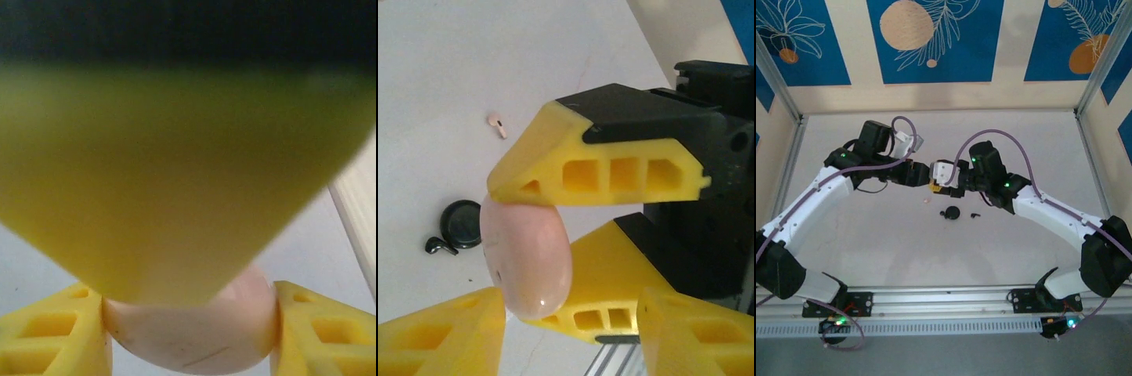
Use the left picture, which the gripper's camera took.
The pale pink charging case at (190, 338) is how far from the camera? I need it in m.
It's 0.071 m away.
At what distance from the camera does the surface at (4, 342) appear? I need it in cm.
Around 6.0 cm.
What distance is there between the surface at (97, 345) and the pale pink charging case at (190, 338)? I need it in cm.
Approximately 2.1 cm.
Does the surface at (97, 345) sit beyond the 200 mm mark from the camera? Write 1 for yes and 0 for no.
0
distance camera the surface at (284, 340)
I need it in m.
Around 0.072 m.
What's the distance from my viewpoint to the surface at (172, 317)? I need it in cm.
Depth: 6.9 cm.
